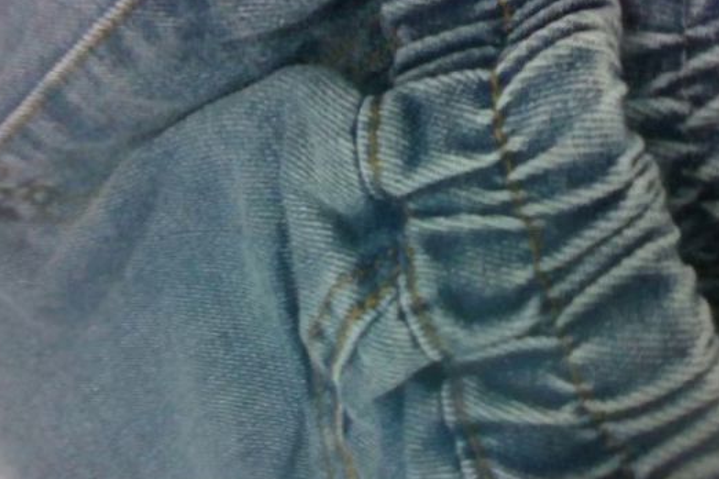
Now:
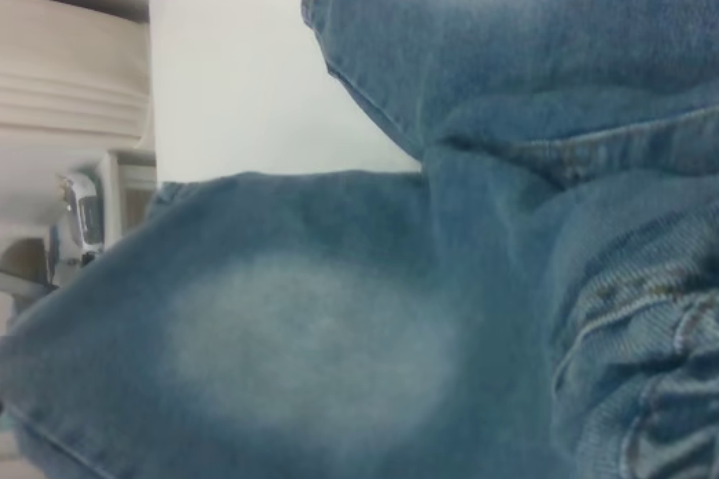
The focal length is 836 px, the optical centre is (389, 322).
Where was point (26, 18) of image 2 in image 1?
out of view
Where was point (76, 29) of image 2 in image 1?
out of view
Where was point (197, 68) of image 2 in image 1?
out of view
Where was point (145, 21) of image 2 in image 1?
out of view
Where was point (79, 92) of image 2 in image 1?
out of view
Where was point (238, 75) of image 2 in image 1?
out of view
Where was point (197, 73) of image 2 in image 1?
out of view
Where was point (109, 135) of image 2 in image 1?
out of view
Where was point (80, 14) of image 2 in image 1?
out of view
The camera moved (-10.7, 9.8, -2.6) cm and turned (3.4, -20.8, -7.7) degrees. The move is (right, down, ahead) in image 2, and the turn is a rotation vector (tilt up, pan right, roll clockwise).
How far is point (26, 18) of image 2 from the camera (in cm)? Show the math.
Match in image 1: out of view, so can't triangulate
Estimated depth ≈ 95.8 cm
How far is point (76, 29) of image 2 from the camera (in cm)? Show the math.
Match in image 1: out of view, so can't triangulate
Estimated depth ≈ 99.2 cm
